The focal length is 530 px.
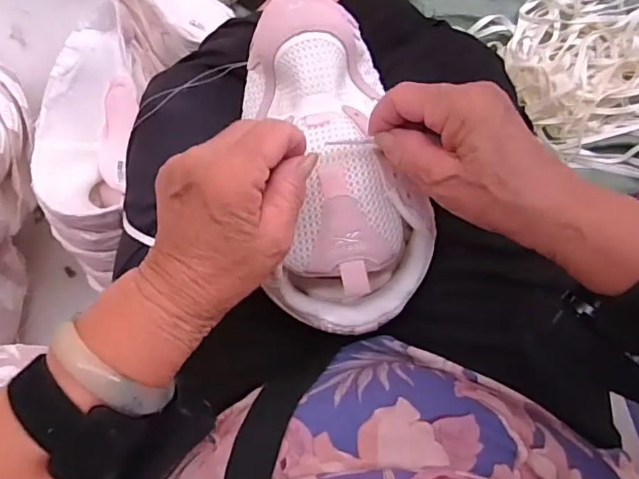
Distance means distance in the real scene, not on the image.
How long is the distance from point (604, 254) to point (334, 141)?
0.160 metres

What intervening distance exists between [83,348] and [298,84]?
0.660ft

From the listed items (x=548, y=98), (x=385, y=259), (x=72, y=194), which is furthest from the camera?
(x=548, y=98)

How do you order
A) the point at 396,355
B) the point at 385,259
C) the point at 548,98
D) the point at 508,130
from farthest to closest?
the point at 548,98
the point at 396,355
the point at 385,259
the point at 508,130

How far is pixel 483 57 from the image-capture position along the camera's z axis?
394mm

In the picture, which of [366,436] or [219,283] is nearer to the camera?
[219,283]

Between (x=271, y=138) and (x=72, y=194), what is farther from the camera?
(x=72, y=194)

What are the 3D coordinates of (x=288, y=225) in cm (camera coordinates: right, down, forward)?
(-1.6, -0.8, 27.3)

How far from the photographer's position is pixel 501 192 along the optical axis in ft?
0.831

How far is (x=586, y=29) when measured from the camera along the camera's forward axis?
694mm

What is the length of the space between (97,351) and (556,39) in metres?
0.689

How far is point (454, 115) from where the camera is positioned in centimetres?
25.8

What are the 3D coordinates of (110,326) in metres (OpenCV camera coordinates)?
(-0.097, 0.040, 0.250)

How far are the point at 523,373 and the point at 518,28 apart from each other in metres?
0.511

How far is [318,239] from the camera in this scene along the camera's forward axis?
0.326 m

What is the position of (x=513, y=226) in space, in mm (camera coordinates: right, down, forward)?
(95, -7, 264)

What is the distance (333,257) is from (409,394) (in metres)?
0.090

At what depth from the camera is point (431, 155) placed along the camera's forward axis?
0.895 ft

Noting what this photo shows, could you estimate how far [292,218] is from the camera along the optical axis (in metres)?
0.276

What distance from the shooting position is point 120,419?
25.8 centimetres

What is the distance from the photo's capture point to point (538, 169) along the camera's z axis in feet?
0.823

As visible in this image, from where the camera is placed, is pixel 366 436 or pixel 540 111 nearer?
pixel 366 436

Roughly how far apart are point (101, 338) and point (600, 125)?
27.77 inches
